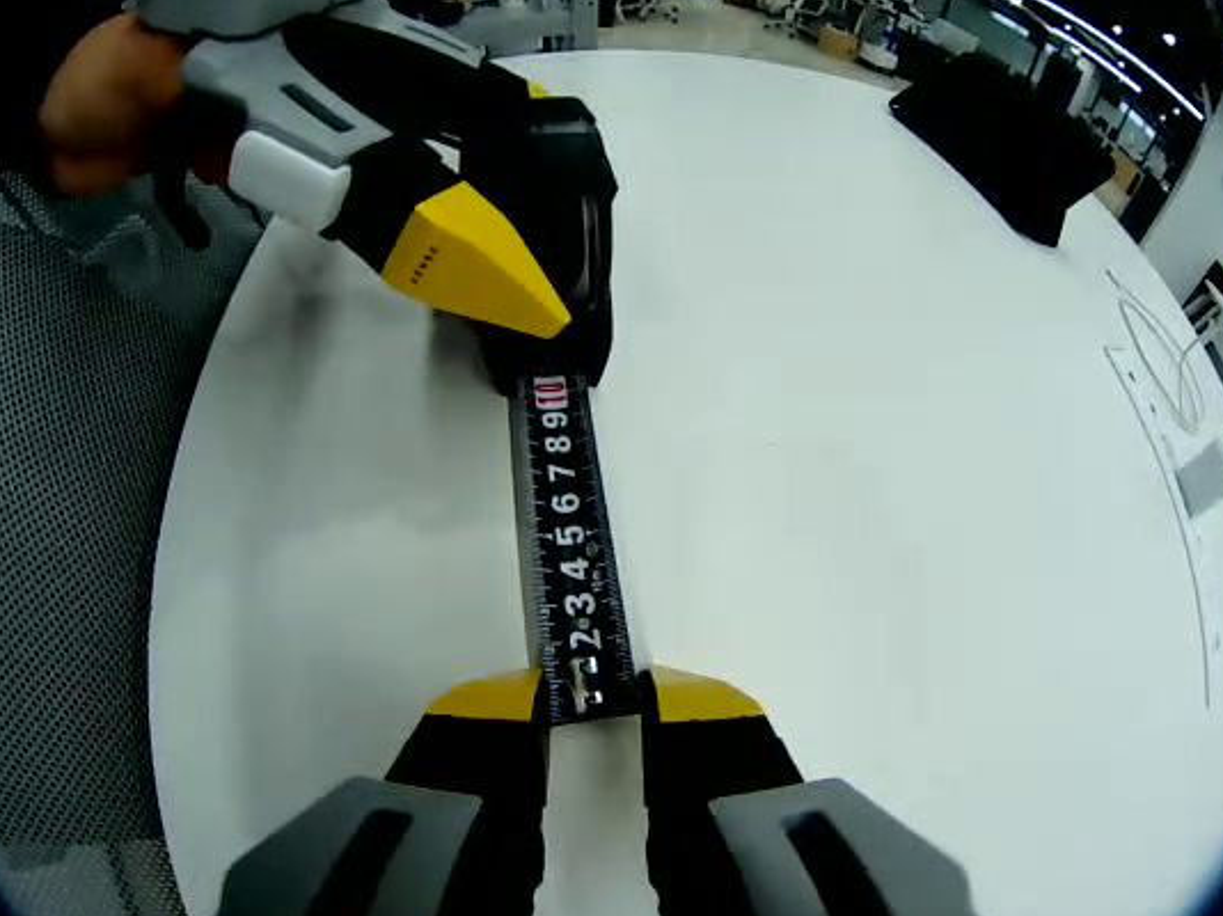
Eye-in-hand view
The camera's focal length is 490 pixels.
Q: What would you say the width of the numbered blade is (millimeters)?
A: 23 mm
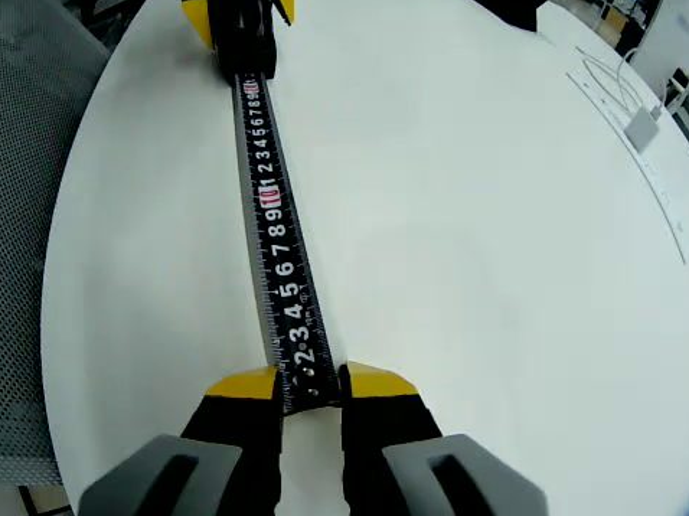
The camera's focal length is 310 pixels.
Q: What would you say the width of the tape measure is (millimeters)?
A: 27 mm
